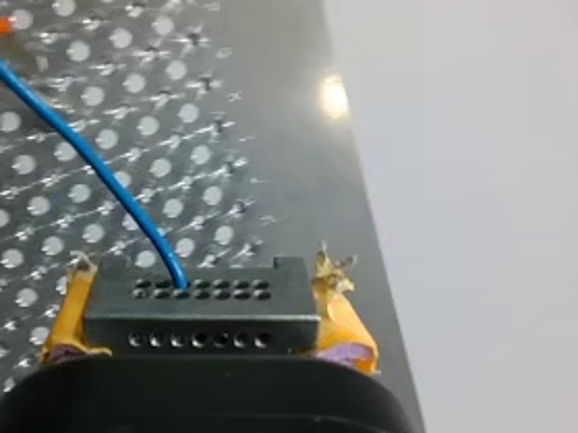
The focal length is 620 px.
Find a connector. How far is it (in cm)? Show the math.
Location: (197, 322)
Edges: (85, 307), (315, 305)
Span in pixels = sqrt((315 - 85)^2 + (307 - 305)^2) = 230 px
Real span: about 4.4 cm
Distance from the camera = focal length * real span / span in pixels = 620 * 4.4 / 230 = 11.9 cm
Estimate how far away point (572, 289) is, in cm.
32.8
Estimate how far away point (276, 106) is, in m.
0.289
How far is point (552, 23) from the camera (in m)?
0.302
